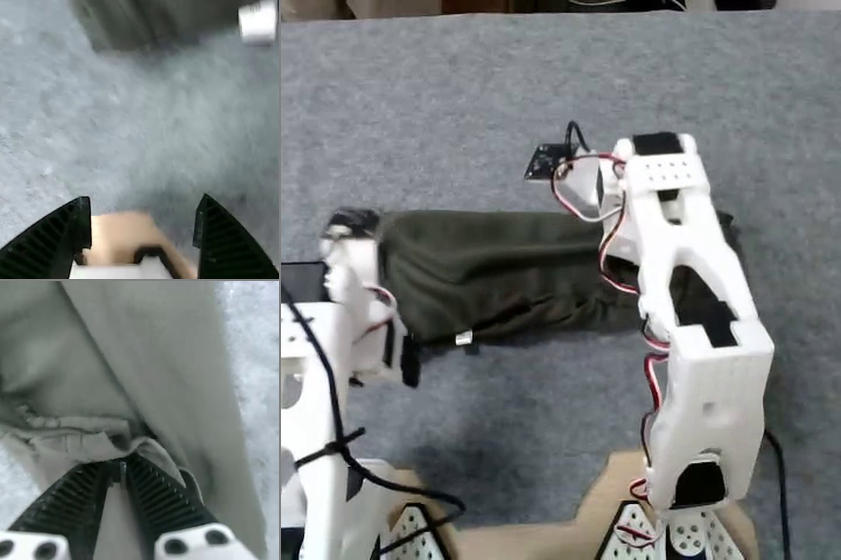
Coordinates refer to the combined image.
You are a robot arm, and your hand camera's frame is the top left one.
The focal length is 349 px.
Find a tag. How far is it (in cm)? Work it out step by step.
Pixel: (257, 19)
Opposite edges: (258, 2), (258, 44)
Size in the image = 44 - 2 = 42 px
True size ~ 1.9 cm
Distance = focal length * true size / size in the image = 349 * 1.9 / 42 = 15.8 cm
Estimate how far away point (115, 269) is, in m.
0.21
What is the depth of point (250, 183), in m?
0.20
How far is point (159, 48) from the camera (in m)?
0.17
